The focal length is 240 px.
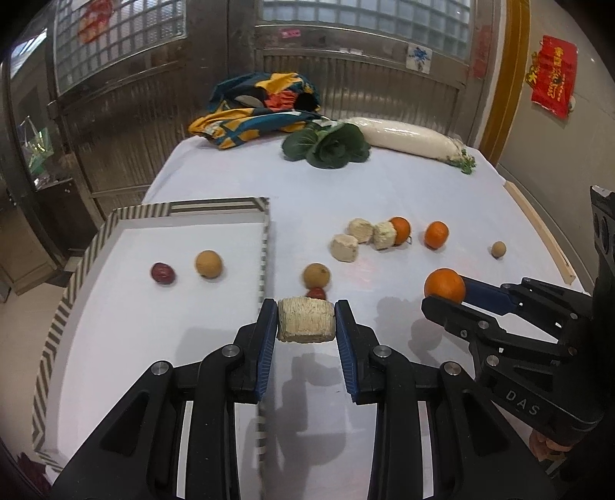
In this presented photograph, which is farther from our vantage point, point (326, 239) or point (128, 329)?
point (326, 239)

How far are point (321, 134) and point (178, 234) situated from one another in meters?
0.266

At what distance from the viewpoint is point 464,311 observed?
0.375ft

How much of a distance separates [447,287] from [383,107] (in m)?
0.651

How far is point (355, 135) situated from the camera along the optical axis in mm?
390

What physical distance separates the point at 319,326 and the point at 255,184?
0.950 feet

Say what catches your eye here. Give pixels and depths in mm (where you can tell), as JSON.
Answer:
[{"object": "long white radish", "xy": [411, 137], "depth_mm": 436}, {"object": "wooden strip", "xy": [538, 227]}, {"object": "red date", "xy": [162, 273], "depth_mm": 205}, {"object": "colourful cloth", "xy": [261, 105]}, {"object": "tan longan", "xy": [208, 264], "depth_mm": 210}, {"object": "green leafy vegetable", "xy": [330, 146], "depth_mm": 406}]

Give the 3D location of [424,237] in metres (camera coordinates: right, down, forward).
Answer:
(0.157, -0.017, 0.282)

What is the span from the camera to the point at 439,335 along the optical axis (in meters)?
0.189

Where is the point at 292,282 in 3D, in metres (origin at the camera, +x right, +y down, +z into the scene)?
(-0.012, 0.031, 0.228)

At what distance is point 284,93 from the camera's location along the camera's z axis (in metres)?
0.472

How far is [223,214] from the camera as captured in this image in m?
0.273

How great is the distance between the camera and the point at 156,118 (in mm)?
559

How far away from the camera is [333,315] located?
0.370ft

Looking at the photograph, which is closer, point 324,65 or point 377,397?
point 377,397

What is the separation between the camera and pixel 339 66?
49.6 cm

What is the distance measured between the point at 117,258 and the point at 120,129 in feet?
2.221

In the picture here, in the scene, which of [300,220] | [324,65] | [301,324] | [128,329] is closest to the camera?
[301,324]
